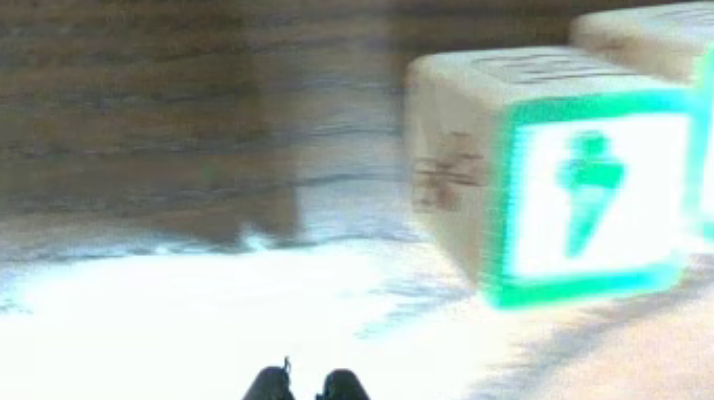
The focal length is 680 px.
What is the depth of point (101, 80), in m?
0.102
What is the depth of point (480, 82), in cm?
9.3
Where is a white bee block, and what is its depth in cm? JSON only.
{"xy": [545, 132], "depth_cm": 8.5}
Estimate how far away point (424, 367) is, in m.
0.133
